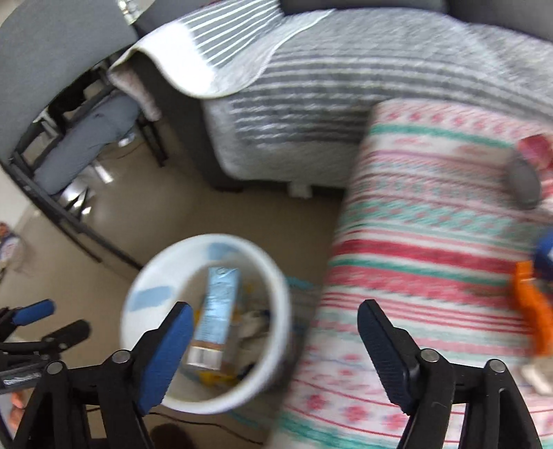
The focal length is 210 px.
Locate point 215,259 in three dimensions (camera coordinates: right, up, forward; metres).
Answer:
(-0.078, -0.039, 0.305)

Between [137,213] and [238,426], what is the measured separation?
0.849 meters

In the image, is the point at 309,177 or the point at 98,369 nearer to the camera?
the point at 98,369

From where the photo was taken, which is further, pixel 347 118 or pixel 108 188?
pixel 108 188

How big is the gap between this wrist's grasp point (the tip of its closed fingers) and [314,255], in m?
0.447

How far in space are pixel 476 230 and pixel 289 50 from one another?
0.372m

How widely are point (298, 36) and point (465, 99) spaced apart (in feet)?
1.031

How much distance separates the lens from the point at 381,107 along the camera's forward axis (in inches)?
11.94

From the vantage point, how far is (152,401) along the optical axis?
0.192 feet

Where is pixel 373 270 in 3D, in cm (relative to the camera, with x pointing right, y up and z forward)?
(7.8, -3.2, 18.0)

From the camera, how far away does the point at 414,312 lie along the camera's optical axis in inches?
5.94

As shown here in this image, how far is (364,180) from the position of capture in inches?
9.59

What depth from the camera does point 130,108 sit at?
0.461 meters

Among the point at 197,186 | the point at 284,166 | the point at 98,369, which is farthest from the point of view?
the point at 197,186

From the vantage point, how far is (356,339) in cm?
15.7

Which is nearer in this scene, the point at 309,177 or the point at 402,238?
the point at 402,238

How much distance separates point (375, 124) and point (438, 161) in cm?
10.4

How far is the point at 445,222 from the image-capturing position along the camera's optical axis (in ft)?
0.593

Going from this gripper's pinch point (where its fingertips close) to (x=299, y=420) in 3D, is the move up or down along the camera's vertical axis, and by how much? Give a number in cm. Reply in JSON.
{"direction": "down", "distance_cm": 10.0}

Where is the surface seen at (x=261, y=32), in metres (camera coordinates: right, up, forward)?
(-0.036, 0.498, 0.462)

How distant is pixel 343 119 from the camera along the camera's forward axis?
1.264 ft

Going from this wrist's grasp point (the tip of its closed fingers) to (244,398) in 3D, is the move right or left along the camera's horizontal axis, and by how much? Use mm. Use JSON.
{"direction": "left", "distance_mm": 27}

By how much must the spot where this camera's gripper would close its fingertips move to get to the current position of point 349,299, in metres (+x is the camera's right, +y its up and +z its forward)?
(0.056, -0.018, 0.049)

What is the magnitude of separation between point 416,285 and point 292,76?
366 mm

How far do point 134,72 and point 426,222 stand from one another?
640mm

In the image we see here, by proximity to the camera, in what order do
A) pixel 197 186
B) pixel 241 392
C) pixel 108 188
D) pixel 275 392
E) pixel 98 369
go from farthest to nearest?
pixel 108 188, pixel 197 186, pixel 275 392, pixel 241 392, pixel 98 369

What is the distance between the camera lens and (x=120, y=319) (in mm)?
616
